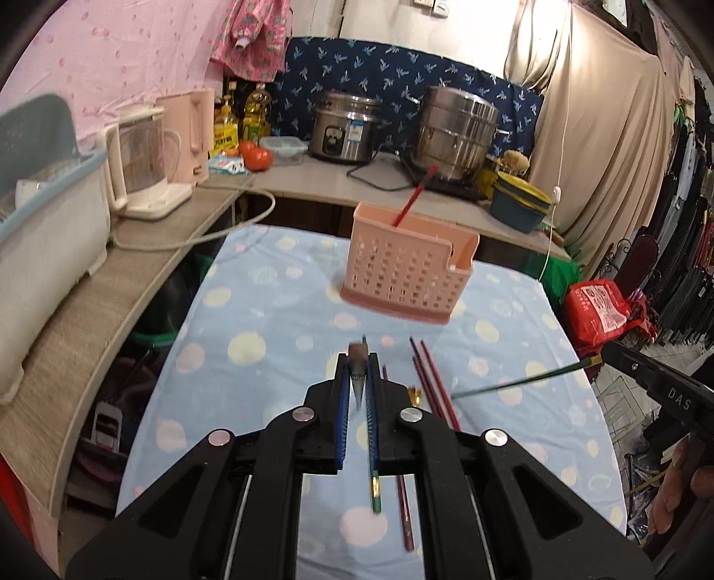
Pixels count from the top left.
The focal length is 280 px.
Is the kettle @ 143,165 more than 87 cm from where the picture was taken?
No
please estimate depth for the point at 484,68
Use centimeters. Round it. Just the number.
91
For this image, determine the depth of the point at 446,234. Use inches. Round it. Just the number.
16
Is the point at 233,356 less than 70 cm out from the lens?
Yes
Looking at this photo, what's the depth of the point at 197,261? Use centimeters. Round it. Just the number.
67
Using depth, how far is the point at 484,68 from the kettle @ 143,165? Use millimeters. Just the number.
1437
